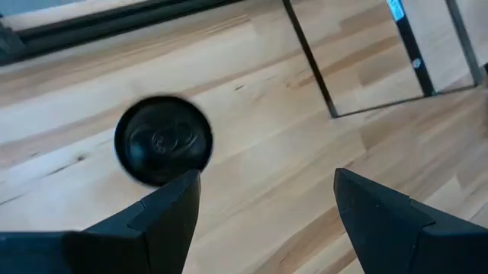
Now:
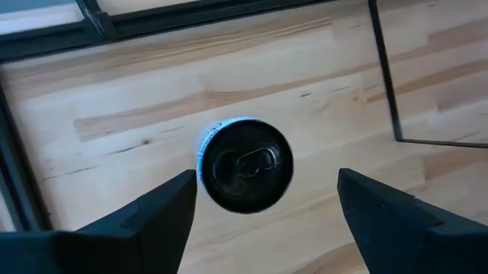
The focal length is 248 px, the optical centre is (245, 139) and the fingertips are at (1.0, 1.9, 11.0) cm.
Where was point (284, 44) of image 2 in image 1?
[210, 43]
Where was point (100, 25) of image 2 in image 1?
[4, 41]
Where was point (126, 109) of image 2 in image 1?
[53, 127]
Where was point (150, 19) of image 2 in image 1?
[64, 31]
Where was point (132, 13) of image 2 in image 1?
[42, 26]
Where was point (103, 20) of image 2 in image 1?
[7, 37]
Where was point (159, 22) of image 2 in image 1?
[74, 33]
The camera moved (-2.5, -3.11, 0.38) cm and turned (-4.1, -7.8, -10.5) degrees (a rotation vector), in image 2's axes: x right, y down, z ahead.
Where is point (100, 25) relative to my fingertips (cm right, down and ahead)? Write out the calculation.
Match in image 1: (4, 41)
Lens distortion: small
With the camera's turn undone = (4, 41) rotated by (4.1, 7.8, 10.5) degrees = (76, -5)
Shift in y = -5 − 25 = -30 px
Pixels from centre = -5 − 139 = -144 px
Depth = (focal length × move down − pixels from centre × move ahead) ÷ shift = (248 × (-3.11) − (-144) × 0.38) ÷ (-30) = (-771.28 − (-54.72)) ÷ (-30) = -716.56 ÷ (-30) = 23.9 cm
Right of the camera ≈ -14.2 cm
Down from the camera ≈ -11.2 cm
Offset = (right, down, depth) − fingertips = (-14.2, -11.2, 23.9) − (1.0, 1.9, 11.0) = (-15.2, -13.1, 12.9) cm
Is that point where the fingertips would close? no
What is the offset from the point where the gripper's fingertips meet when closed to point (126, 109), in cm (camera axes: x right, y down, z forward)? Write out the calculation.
Match in image 1: (53, 127)
Lens distortion: small
With the camera's turn undone = (53, 127) rotated by (4.1, 7.8, 10.5) degrees = (107, 82)
Shift in y = 82 − 109 = -27 px
Pixels from centre = 82 − 139 = -57 px
Depth = (focal length × move down − pixels from centre × move ahead) ÷ shift = (248 × (-3.11) − (-57) × 0.38) ÷ (-27) = (-771.28 − (-21.66)) ÷ (-27) = -749.62 ÷ (-27) = 27.8 cm
Right of the camera = (x − centre x) × depth ÷ focal length = (126 − 245) × 27.8 ÷ 248 = -13.3 cm
Down from the camera = (y − centre y) × depth ÷ focal length = (109 − 139) × 27.8 ÷ 248 = -3.4 cm
Offset = (right, down, depth) − fingertips = (-13.3, -3.4, 27.8) − (1.0, 1.9, 11.0) = (-14.3, -5.3, 16.8) cm
Is that point where the fingertips would close? no
